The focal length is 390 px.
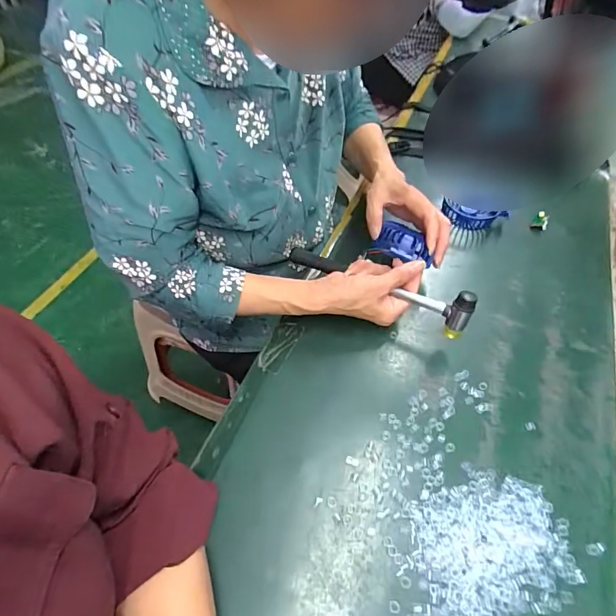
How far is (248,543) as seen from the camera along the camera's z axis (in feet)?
1.222

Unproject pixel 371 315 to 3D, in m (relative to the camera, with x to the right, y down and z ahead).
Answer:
(0.078, 0.009, 0.474)

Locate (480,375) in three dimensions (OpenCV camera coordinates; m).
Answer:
(0.212, 0.083, 0.478)

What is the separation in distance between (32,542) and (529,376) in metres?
0.508

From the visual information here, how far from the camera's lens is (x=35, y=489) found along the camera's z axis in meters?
0.208

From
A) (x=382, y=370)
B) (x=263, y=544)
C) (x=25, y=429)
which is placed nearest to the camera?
(x=25, y=429)

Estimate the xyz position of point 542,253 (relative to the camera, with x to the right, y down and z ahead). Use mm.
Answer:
(368, -85, 606)

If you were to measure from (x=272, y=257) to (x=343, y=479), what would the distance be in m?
0.307

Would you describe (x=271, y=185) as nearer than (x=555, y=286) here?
Yes

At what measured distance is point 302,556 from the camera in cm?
36.6

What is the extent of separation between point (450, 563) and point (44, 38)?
574 millimetres

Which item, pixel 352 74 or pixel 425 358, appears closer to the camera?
pixel 425 358

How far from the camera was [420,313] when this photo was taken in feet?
1.752

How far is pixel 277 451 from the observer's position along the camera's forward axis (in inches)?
16.53

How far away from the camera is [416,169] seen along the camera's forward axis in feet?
2.426

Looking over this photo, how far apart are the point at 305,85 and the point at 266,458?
45.9 cm

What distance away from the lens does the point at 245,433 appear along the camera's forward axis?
428 millimetres

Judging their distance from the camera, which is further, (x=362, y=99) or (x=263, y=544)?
(x=362, y=99)

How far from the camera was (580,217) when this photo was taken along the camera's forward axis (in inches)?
25.06

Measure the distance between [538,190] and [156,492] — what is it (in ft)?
2.358

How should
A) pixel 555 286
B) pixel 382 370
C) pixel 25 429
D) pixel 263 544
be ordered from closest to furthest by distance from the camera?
pixel 25 429 → pixel 263 544 → pixel 382 370 → pixel 555 286

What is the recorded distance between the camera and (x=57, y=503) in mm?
216

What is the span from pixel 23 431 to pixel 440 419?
1.284ft
